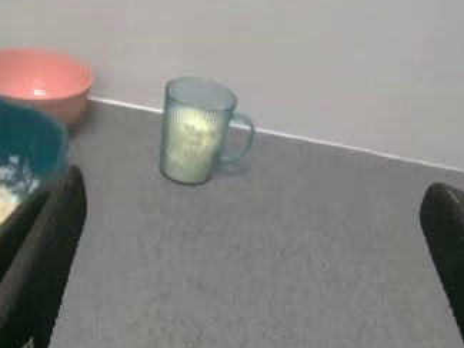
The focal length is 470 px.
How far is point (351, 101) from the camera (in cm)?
71.1
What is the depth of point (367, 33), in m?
0.651
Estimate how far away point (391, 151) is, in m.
0.761
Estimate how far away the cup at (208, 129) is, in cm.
58.8
